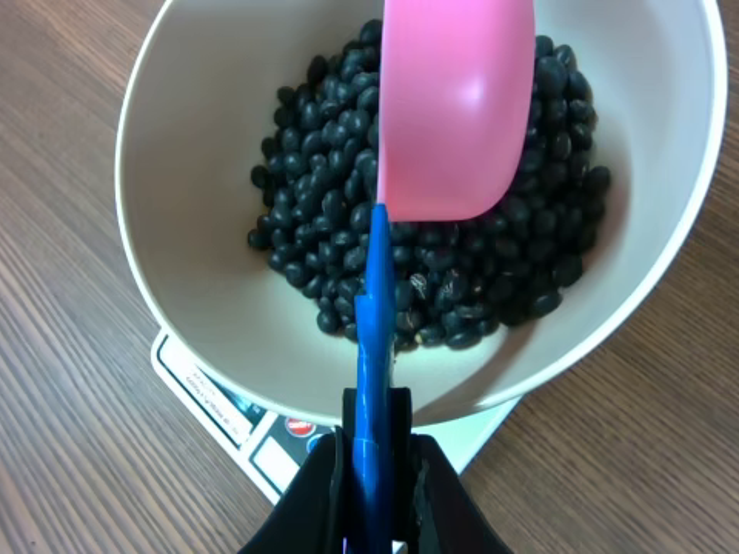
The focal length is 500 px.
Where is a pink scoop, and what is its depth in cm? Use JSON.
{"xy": [458, 43], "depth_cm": 10.4}
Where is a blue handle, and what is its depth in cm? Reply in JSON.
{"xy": [370, 499], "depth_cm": 7.8}
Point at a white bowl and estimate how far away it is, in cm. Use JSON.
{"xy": [228, 48], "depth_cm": 18.2}
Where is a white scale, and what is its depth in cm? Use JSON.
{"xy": [267, 439], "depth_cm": 22.1}
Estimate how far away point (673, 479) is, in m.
0.184
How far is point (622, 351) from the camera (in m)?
0.196
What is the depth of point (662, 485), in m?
0.185
